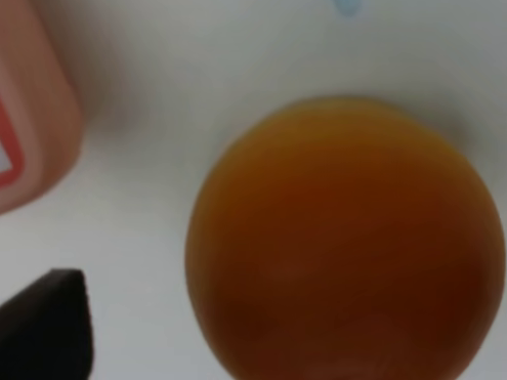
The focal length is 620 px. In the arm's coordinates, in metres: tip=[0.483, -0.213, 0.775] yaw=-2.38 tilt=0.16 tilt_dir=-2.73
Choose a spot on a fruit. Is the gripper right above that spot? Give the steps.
Fruit: at (347, 237)
Where the gripper would land: (329, 297)
Gap right in the picture ≈ 0.005 m
Gap up in the picture ≈ 0.011 m
Picture right, in the arm's axes = (cos(yaw), sin(yaw)) = (cos(-2.38), sin(-2.38)) = (-0.724, -0.690)
Picture up, in the arm's axes = (-sin(yaw), cos(yaw)) = (0.690, -0.724)
Move = gap right · picture right + gap up · picture up = 0.005 · (-0.724, -0.690) + 0.011 · (0.690, -0.724) = (0.004, -0.011) m
New position = tip + move = (0.483, -0.213) + (0.004, -0.011) = (0.487, -0.224) m
Distance to move = √(0.004² + (-0.011)²) = 0.012 m
Lined up (within 0.02 m)? 0.012 < 0.02, so yes
